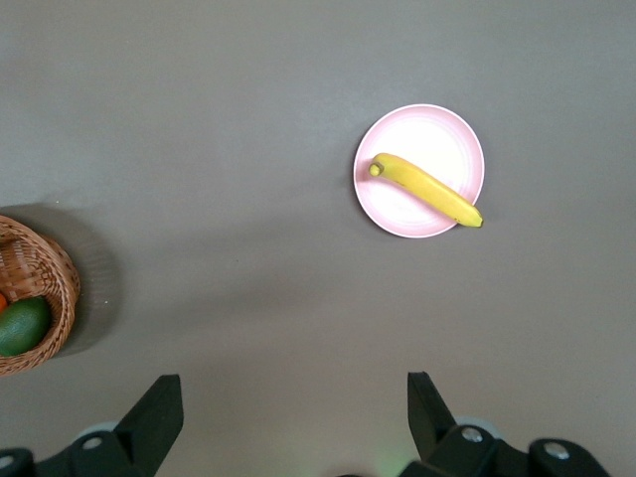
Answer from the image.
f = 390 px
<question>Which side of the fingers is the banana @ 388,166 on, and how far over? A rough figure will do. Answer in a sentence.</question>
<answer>My estimate is 11 cm right.</answer>
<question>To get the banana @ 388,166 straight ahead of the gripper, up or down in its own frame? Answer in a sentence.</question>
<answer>Move the gripper up.</answer>
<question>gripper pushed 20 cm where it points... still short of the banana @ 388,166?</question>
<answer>Yep</answer>
